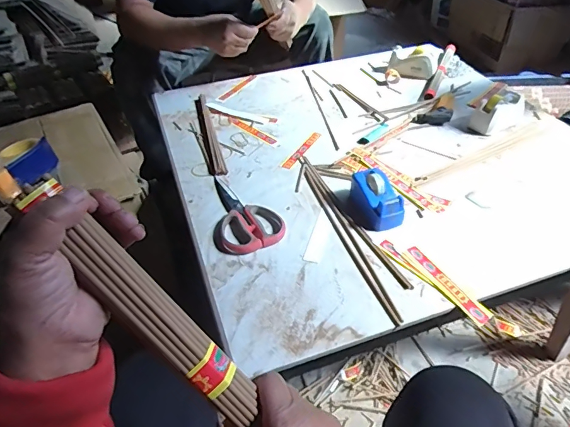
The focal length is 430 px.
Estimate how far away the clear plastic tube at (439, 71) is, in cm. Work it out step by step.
Edge pixels: (454, 45), (426, 99)
Physical span ≈ 15.2 cm
Span in pixels = √((454 - 426)² + (99 - 45)²) = 61 px
Distance from the camera = focal length × physical span / span in pixels = 430 × 15.2 / 61 = 107.1 cm
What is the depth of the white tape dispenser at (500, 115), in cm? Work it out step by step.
Edge pixels: (468, 127), (524, 100)
Physical span ≈ 12.8 cm
Span in pixels = √((524 - 468)² + (127 - 100)²) = 62 px
Distance from the camera = focal length × physical span / span in pixels = 430 × 12.8 / 62 = 88.8 cm
